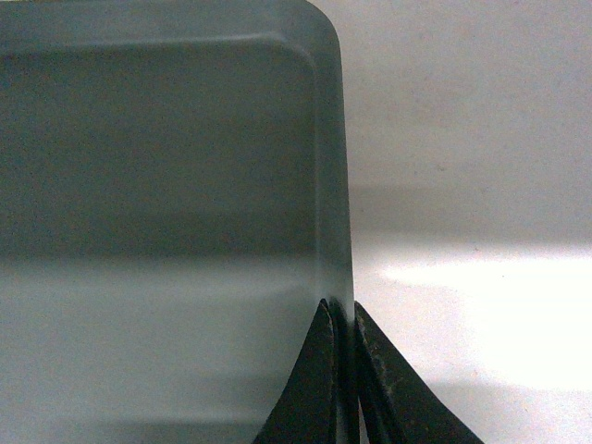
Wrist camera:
Operator: Could you work out the distance between the tray at pixel column 156, row 185 and pixel column 119, row 421?
Robot: about 0.073 m
Operator: Quick one: depth of the tray at pixel column 156, row 185?
Robot: about 0.128 m
Operator: How far from the camera would you say pixel column 119, row 421 is?
Robot: about 0.094 m
Operator: Quick one: depth of pixel column 97, row 356?
Robot: about 0.103 m
Operator: Tell me how far into the scene pixel column 439, row 419 sits, measured from the camera.
Robot: about 0.063 m
Operator: Give me the depth of pixel column 124, row 52.
Robot: about 0.156 m
Operator: Please tell me the depth of pixel column 210, row 253 as seen from the camera.
Robot: about 0.115 m
Operator: What distance separates pixel column 5, row 371 from the camera?
Robot: about 0.104 m
